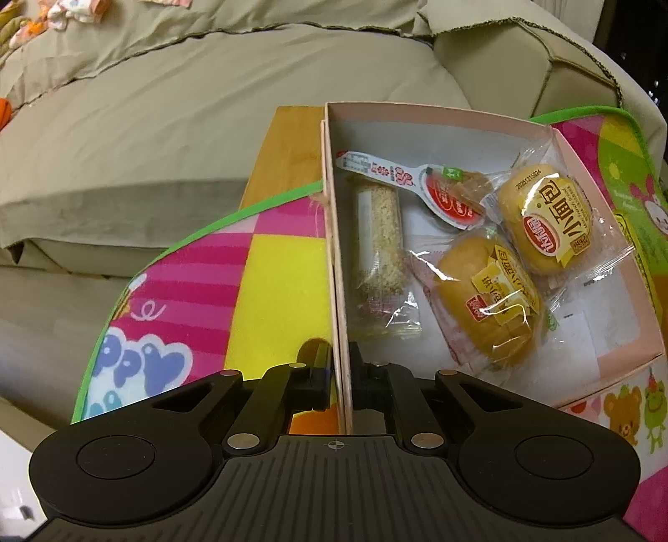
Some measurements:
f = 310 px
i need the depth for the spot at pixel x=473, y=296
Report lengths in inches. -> 6.0 inches.
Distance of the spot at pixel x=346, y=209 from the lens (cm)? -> 20.0 centimetres.
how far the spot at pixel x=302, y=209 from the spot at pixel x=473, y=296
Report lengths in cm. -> 13.9 centimetres.
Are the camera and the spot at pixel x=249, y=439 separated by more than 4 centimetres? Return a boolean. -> True
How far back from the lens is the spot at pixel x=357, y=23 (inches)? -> 22.8 inches.
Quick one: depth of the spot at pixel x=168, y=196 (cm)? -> 38.5 centimetres.
